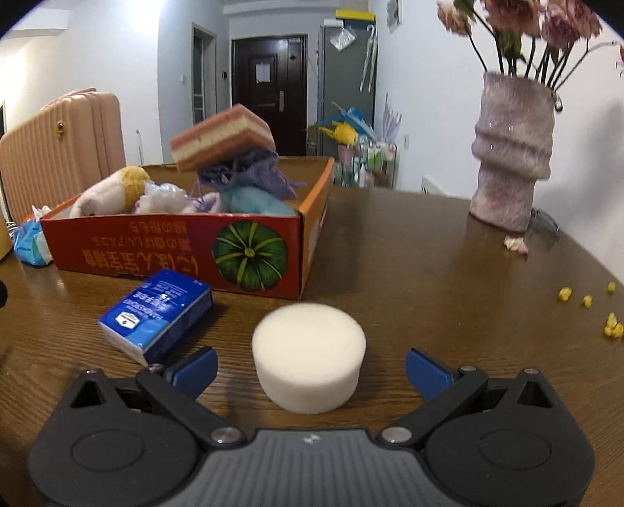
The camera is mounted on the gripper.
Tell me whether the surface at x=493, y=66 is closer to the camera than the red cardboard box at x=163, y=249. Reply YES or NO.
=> NO
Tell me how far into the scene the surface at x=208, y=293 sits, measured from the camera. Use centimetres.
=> 20.3 cm
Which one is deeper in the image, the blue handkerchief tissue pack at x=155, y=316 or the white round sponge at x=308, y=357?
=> the blue handkerchief tissue pack
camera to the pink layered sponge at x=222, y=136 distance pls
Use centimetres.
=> 19.8 cm
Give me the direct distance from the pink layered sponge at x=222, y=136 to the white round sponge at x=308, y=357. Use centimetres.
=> 17.6 cm
